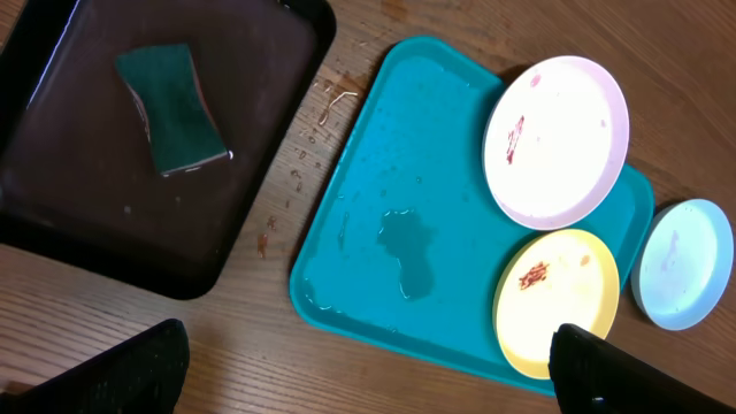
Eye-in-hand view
(1) do the fingertips undershoot the white plate seen at (556, 140) when the gripper goes 0.85 m forward? (Y/N)
Solution: N
(2) After a forward step of 0.082 m, would the gripper's fingertips sit short of the dark maroon-black tray seen at (69, 219)? (Y/N)
Solution: Y
(3) right or left: gripper position relative to the dark maroon-black tray seen at (69, 219) in the photo?
Solution: right
